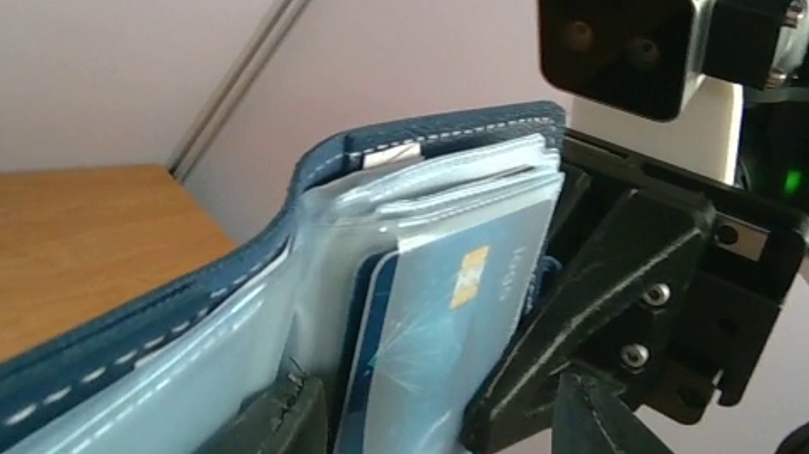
**Question:** Say the card holder at <151, 333> slides left. Does it end up farther from the gripper?
**Answer:** Yep.

**Question:** Work out the camera-relative left/right, up/down and forward/back move that takes the card holder at <151, 333> to the spot where the teal-blue card at <420, 367> is.
**Answer:** 0.026 m right, 0.017 m down, 0.049 m forward.

